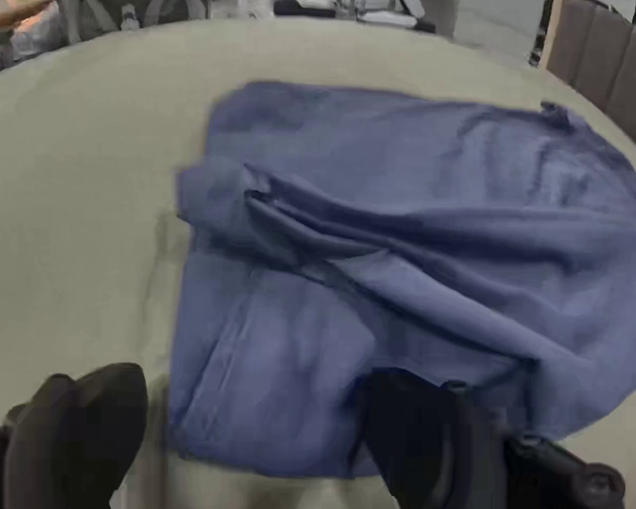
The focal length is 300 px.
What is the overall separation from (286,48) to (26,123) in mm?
389

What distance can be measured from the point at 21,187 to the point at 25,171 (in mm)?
25

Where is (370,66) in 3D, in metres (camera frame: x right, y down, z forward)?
(0.084, -0.257, 0.365)

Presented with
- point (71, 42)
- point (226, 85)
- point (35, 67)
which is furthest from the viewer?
point (71, 42)

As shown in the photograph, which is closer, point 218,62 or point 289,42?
point 218,62

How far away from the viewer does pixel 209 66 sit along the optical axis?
0.318 m

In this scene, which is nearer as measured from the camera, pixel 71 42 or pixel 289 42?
pixel 289 42

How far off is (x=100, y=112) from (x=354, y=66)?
32.2 cm

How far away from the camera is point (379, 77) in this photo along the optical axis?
33.2cm

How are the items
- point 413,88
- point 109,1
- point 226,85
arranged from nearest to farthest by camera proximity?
point 226,85
point 413,88
point 109,1

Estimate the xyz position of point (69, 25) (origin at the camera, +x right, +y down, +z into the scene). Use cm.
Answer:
(-73.9, -73.7, 52.3)

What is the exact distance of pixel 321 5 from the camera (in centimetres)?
250.0

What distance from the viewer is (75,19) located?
0.507 metres

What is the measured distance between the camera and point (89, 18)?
0.510 meters

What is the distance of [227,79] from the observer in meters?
0.289

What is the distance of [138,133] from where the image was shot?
0.201 metres

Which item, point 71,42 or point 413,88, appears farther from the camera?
point 71,42

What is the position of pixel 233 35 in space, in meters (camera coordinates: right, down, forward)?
(-0.144, -0.425, 0.462)

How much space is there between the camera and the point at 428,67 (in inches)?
16.40

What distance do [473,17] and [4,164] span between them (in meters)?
3.353

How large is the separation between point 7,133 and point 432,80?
1.865 ft

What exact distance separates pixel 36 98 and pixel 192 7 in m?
0.692

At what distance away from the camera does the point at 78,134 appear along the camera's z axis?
0.198m
